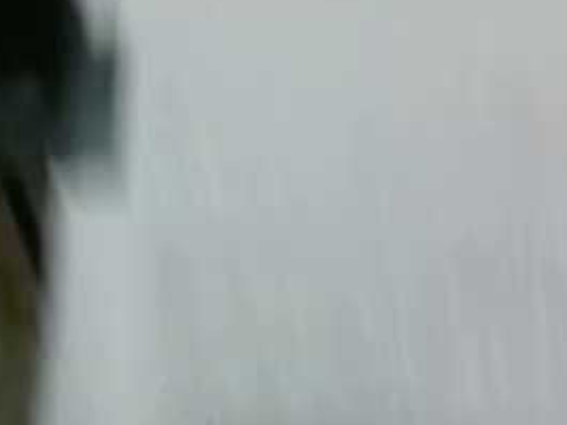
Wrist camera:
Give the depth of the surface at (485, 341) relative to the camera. 36.6 centimetres
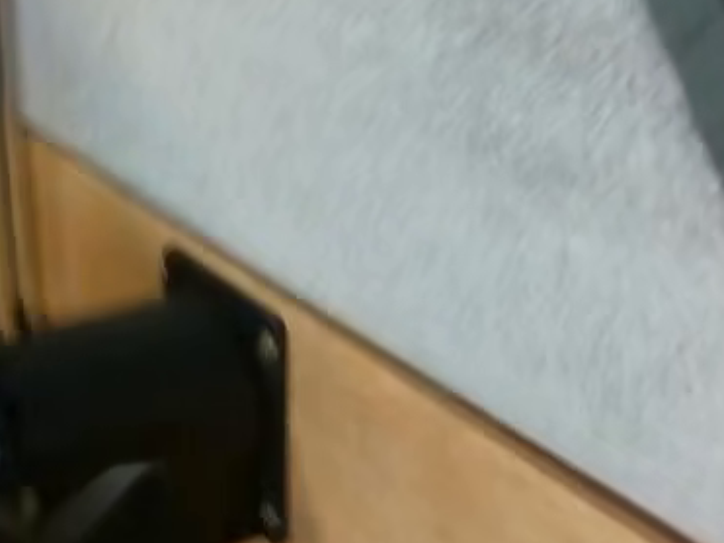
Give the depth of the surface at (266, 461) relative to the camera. 43.3 centimetres
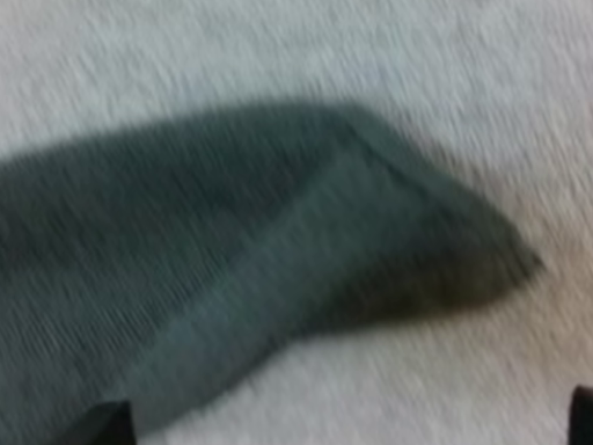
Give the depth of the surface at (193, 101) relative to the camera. 22.3 centimetres
